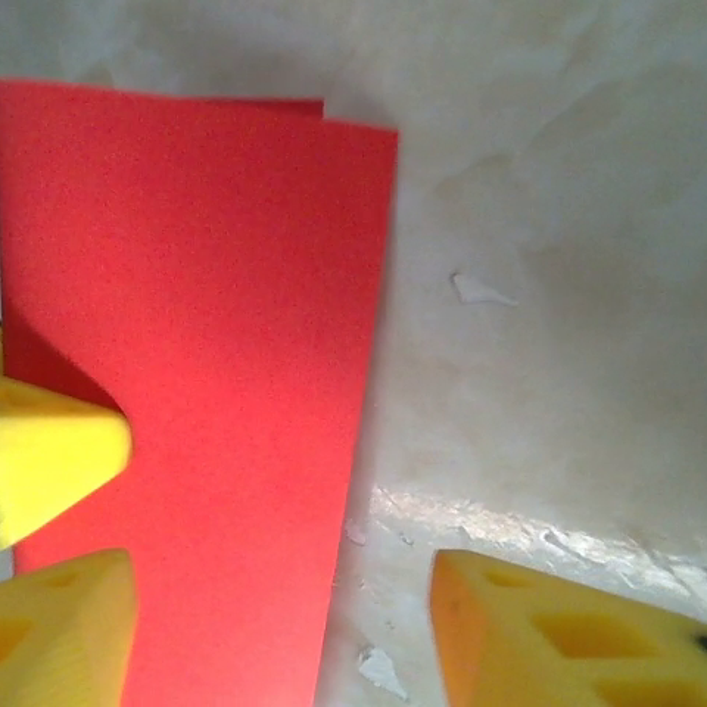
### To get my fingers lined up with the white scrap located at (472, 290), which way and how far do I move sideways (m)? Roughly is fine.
right 0.05

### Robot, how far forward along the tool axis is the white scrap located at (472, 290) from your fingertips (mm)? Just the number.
62

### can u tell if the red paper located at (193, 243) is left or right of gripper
left

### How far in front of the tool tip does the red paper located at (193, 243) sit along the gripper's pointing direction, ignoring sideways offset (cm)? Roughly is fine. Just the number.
7

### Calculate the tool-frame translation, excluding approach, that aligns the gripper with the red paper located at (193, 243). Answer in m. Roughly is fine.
left 0.02; up 0.04

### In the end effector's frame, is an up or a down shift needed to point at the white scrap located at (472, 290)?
up

